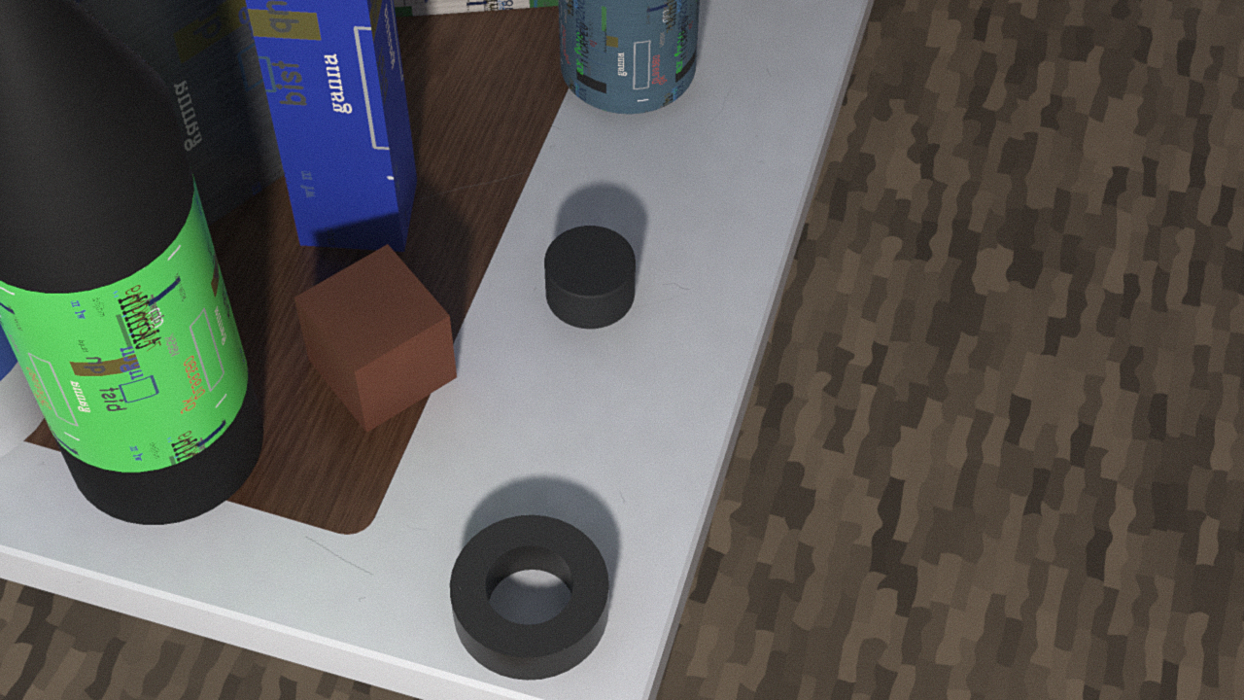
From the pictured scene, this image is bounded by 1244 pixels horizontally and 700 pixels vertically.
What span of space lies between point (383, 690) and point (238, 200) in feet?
2.475

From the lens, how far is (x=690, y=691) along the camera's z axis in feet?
4.844

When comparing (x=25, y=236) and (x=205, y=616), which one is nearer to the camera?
(x=25, y=236)

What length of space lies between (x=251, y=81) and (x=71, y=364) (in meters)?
0.177

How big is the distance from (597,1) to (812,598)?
33.20 inches

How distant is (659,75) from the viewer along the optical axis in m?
0.808

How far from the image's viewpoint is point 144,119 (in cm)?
56.9

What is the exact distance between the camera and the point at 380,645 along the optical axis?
68.7 centimetres

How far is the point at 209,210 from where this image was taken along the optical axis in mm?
788

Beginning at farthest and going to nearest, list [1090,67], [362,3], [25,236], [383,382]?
1. [1090,67]
2. [383,382]
3. [362,3]
4. [25,236]

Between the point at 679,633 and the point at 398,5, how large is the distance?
30.22 inches

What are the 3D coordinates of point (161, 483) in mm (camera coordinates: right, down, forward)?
(-169, 49, 690)

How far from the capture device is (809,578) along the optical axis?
1.533 meters

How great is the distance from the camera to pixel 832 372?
164.7 centimetres

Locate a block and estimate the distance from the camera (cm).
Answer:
(377, 337), 71.1 cm

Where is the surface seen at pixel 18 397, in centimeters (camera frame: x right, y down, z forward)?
(-23.1, 1.8, 71.8)

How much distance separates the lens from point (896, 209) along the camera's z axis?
5.743 ft

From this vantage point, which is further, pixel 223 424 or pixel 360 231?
pixel 360 231
